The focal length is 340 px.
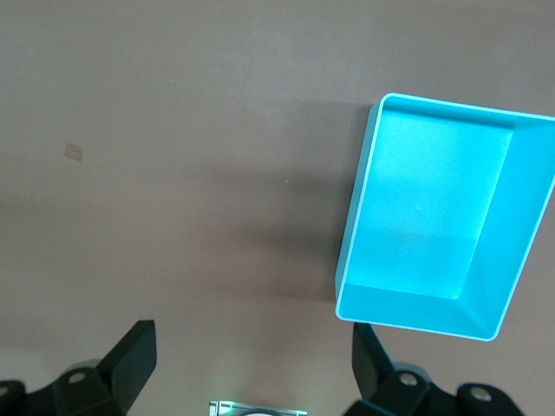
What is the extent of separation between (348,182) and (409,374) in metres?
0.450

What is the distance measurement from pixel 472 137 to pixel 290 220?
310 mm

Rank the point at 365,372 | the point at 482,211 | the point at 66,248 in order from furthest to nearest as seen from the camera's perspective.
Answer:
the point at 66,248
the point at 482,211
the point at 365,372

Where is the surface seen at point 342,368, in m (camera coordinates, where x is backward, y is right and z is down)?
(-0.635, 0.119, 0.304)

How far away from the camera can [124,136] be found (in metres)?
0.536

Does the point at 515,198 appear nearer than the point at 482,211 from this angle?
Yes

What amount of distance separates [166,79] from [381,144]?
34.3cm

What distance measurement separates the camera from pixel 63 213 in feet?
1.889

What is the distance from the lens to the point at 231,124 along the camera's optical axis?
52.3 centimetres

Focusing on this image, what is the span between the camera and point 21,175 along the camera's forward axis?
56.1 cm

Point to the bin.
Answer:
(360, 217)

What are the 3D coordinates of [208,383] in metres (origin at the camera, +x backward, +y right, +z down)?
(-0.659, -0.140, 0.344)

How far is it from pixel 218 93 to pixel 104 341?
516mm

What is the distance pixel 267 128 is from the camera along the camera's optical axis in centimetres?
52.3

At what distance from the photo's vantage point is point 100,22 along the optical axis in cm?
49.2

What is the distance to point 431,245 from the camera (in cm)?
55.9

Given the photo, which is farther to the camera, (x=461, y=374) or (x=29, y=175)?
(x=461, y=374)

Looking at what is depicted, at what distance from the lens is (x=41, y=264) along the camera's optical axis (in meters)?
0.604
